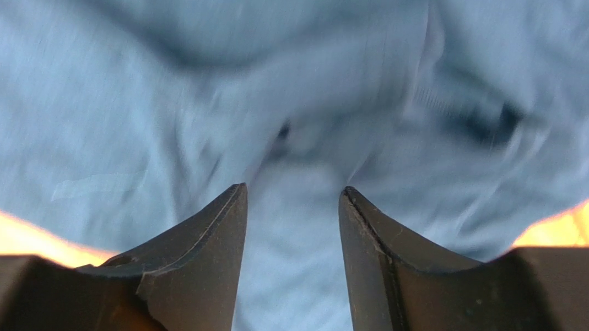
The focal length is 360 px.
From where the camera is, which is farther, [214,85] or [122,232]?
[122,232]

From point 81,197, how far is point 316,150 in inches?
4.88

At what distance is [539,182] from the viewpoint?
193 millimetres

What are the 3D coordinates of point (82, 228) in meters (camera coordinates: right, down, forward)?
(-0.115, 0.034, 0.193)

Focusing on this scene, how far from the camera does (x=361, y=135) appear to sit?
170 mm

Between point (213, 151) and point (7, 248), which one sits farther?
point (7, 248)

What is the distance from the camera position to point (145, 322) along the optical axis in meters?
0.058

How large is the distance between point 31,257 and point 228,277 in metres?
0.082

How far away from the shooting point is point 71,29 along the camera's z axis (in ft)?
0.471

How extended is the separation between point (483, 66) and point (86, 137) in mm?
192

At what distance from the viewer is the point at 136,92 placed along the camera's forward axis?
15.7 centimetres

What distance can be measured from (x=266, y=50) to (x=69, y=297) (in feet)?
0.441

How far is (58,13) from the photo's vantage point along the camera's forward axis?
141 millimetres

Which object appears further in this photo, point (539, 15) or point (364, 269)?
point (539, 15)

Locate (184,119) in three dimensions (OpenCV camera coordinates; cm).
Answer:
(-5.1, -2.1, 16.3)

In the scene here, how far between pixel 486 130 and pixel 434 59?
0.048m

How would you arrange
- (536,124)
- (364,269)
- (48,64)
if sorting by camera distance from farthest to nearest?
(536,124)
(48,64)
(364,269)

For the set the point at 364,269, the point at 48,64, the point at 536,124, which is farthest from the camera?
the point at 536,124

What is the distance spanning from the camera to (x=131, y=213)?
191 mm

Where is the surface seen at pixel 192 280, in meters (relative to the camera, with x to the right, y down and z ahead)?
(-0.022, 0.024, 0.076)

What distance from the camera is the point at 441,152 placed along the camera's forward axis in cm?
18.1

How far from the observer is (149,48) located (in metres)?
0.150

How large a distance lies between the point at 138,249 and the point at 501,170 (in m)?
0.179
